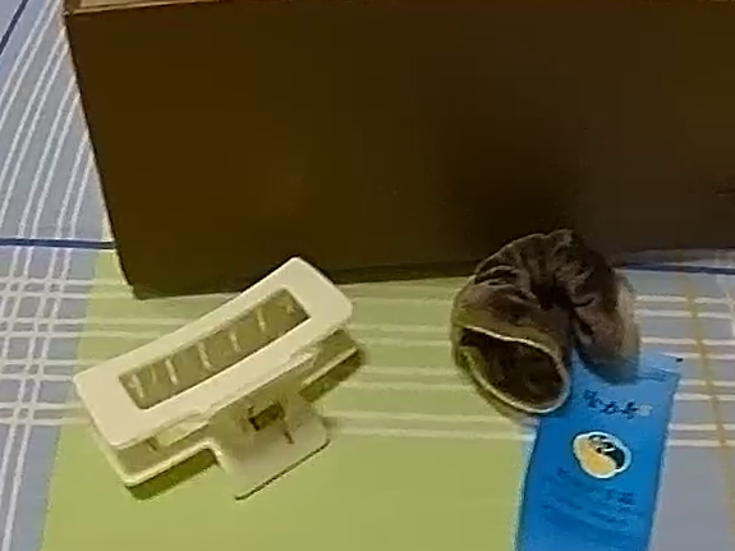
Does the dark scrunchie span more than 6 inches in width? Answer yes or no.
no
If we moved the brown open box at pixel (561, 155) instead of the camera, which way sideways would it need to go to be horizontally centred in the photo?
left
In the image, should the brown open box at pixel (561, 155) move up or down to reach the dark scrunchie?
down
